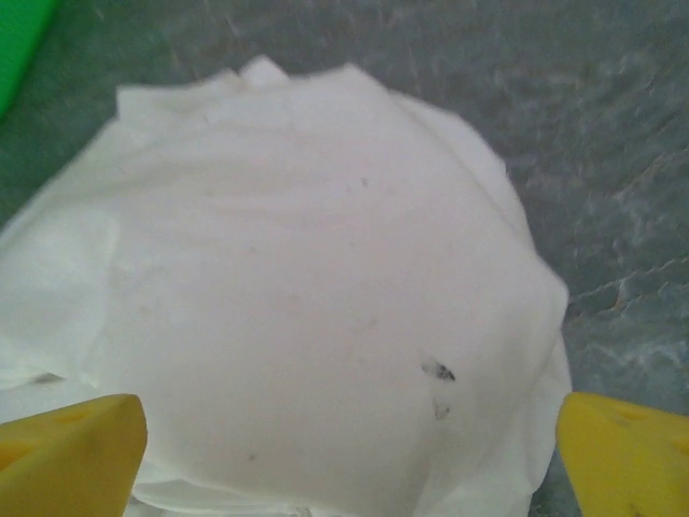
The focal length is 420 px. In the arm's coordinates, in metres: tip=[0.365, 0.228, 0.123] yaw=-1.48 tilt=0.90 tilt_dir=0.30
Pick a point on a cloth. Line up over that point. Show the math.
Cloth: pixel (323, 269)
Where the gripper would land: (384, 421)
Offset right in the image ≈ -0.022 m
Offset up in the image ≈ 0.053 m
Image right, in the arm's axes = (cos(yaw), sin(yaw)) = (cos(-1.48), sin(-1.48)) = (0.091, -0.996)
Image up, in the arm's axes = (-sin(yaw), cos(yaw)) = (0.996, 0.091)
Move = offset right × image right + offset up × image up = -0.022 × (0.091, -0.996) + 0.053 × (0.996, 0.091) = (0.051, 0.027) m
New position = tip + move = (0.365, 0.228) + (0.051, 0.027) = (0.416, 0.255) m
Distance to move = √(0.051² + 0.027²) = 0.058 m
Already lined up (within 0.02 m)? 0.058 ≥ 0.02, so no
